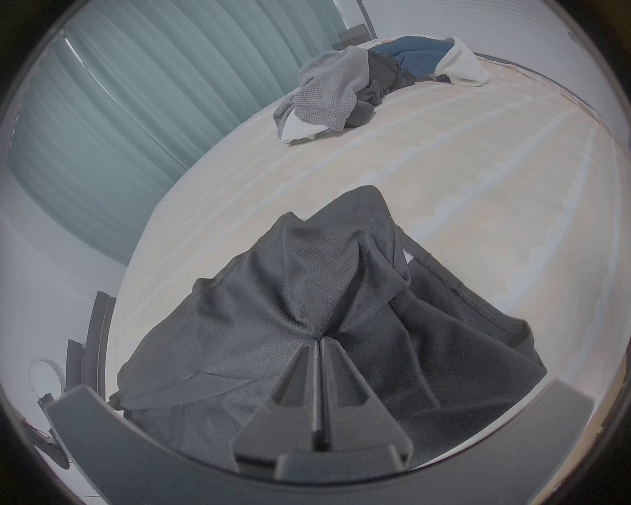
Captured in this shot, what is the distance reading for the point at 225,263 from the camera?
19.7cm

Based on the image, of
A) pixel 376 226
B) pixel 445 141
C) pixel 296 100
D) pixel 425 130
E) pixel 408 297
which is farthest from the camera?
pixel 296 100

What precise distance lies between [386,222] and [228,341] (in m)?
0.160

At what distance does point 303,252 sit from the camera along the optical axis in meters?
0.123

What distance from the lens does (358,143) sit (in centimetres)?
20.1

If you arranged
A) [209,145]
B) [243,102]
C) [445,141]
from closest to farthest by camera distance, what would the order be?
[445,141]
[243,102]
[209,145]

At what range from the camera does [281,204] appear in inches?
7.95

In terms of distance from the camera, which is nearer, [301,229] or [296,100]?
[301,229]

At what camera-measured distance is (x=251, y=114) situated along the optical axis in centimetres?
99.3

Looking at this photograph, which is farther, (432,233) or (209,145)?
(209,145)

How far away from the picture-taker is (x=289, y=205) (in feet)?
0.638

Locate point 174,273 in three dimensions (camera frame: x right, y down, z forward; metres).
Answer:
(-0.272, 0.039, 0.269)

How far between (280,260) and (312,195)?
8.9 cm

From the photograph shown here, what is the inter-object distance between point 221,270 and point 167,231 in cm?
43.3

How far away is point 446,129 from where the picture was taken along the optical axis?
5.90 inches

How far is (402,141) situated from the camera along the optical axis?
169 mm

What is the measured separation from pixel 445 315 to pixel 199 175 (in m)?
0.821

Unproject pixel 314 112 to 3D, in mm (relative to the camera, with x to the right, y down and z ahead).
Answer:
(-1, -206, 207)

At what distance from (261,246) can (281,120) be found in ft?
1.026

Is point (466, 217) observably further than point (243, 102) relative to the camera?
No

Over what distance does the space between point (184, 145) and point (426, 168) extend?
1.558 meters

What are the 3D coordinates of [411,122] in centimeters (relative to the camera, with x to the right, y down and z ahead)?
(13.5, -18.2, 18.2)

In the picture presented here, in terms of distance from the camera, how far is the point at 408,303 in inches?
3.63
